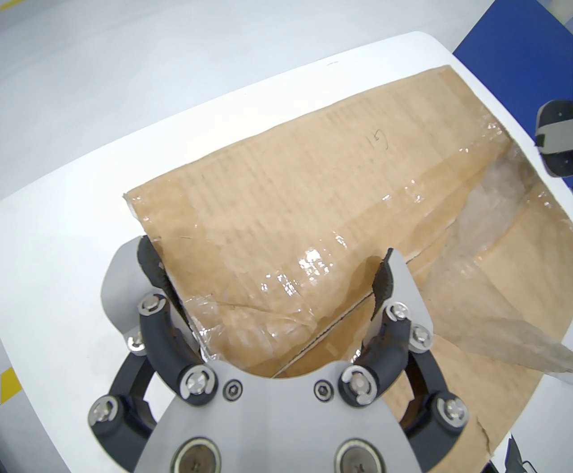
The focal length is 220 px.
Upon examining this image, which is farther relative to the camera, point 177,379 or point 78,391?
point 78,391

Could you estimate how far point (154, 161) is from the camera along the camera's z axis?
0.292 meters

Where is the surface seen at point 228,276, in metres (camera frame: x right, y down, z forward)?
(-0.024, 0.018, 0.106)

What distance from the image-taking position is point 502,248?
5.52 inches

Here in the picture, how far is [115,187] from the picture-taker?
0.273 meters

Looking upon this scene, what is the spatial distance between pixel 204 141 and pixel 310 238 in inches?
10.73

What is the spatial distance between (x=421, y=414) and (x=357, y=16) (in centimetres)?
102.3

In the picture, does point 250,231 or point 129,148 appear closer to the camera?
point 250,231

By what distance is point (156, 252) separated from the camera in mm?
101

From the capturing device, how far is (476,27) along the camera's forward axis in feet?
1.996

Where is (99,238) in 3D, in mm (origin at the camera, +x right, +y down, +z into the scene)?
(-218, -2, 253)

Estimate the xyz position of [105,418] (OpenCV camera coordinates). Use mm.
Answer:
(-51, 52, 57)

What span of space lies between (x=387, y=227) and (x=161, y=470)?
0.464 feet

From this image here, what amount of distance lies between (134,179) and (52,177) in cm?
10.7

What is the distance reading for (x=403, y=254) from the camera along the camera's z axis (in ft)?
0.421

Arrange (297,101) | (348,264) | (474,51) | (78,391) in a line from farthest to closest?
(474,51) → (297,101) → (78,391) → (348,264)

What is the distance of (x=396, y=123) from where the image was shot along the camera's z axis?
0.158m

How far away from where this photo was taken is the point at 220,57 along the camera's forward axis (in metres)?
0.467

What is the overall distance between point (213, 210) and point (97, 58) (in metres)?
0.578

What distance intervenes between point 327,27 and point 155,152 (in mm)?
682

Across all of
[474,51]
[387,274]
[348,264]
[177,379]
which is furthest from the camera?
[474,51]

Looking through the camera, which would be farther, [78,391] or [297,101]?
[297,101]

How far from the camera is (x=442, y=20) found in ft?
1.963
